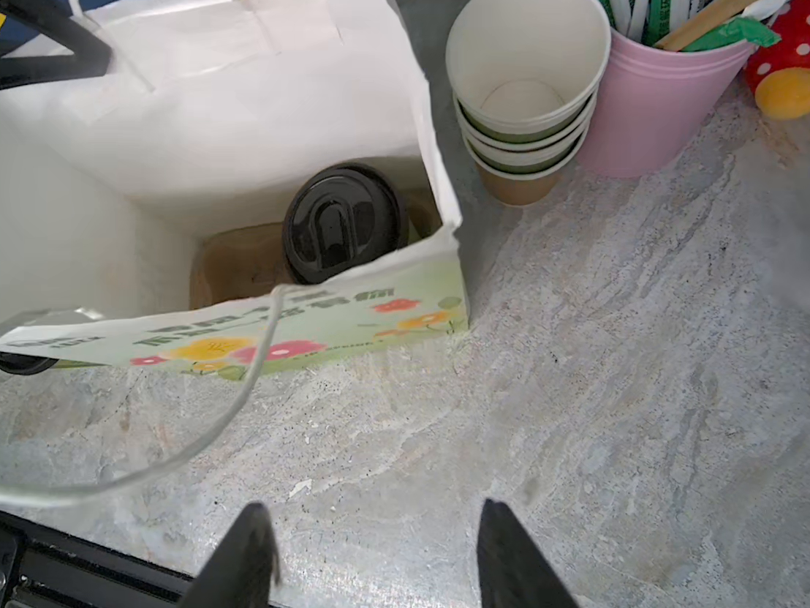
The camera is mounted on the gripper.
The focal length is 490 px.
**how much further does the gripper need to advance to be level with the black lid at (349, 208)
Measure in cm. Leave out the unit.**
22.4

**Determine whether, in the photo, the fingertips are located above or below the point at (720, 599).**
above

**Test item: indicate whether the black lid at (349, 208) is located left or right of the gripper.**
left

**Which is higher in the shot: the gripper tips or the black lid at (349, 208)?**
the black lid at (349, 208)

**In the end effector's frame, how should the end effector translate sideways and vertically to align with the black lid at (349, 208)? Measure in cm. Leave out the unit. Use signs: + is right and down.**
[-1.0, 3.0]

